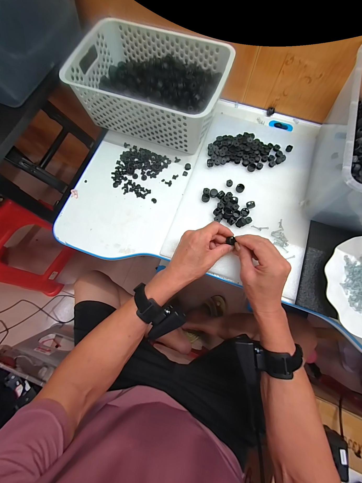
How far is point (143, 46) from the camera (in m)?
0.376
